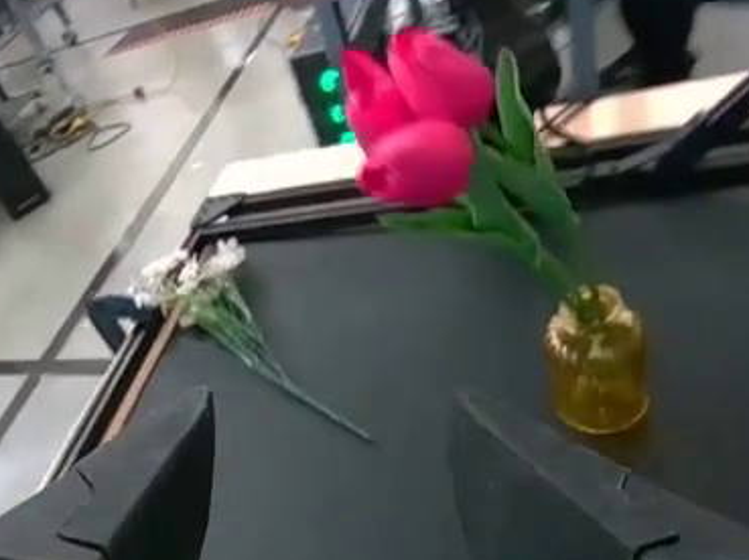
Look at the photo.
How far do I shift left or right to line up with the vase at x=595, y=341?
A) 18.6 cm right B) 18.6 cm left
A)
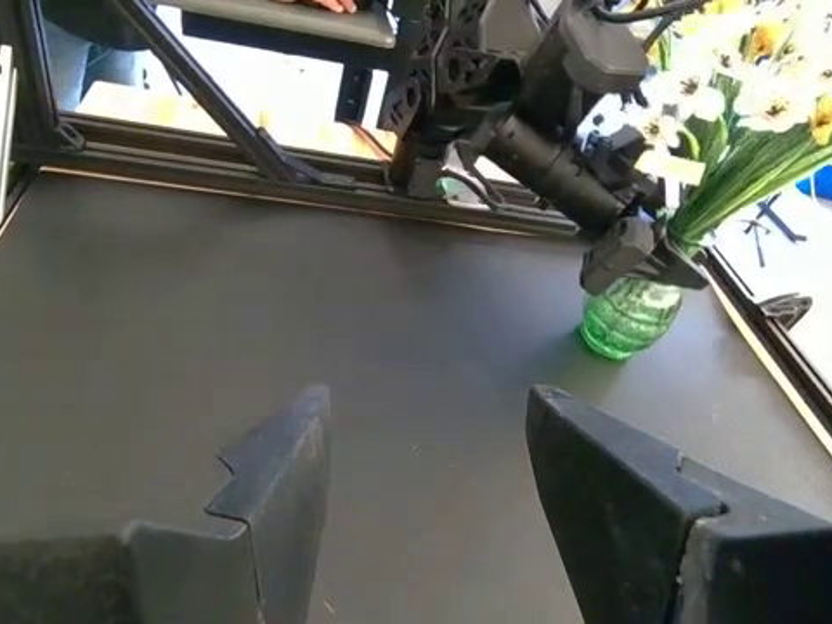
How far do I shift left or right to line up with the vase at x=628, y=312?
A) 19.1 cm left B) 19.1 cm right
B)
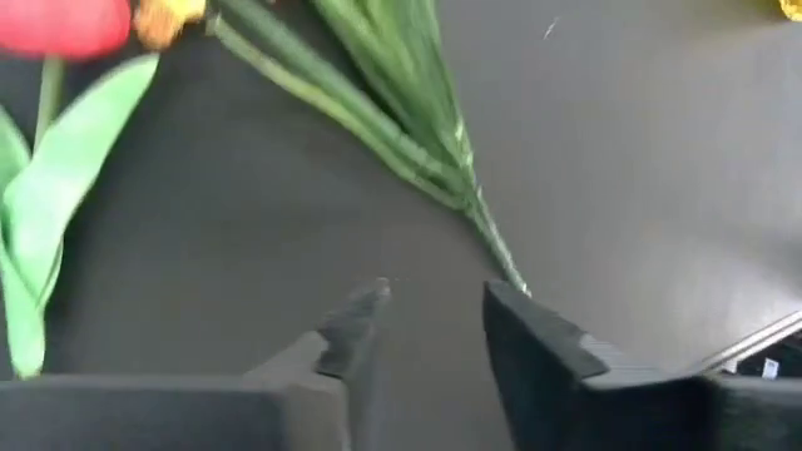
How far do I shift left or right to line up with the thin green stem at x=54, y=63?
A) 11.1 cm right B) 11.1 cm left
B)
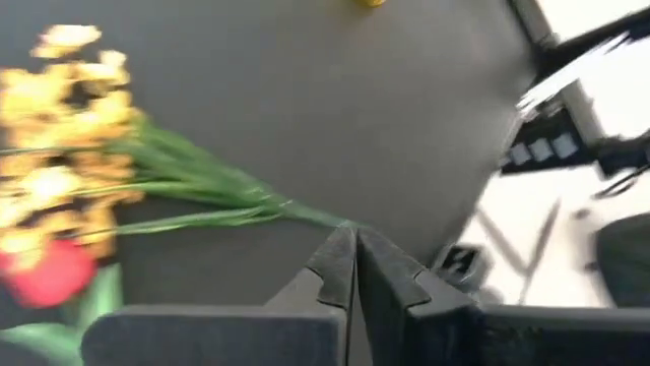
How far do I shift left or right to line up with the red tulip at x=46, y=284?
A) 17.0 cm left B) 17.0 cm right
A)
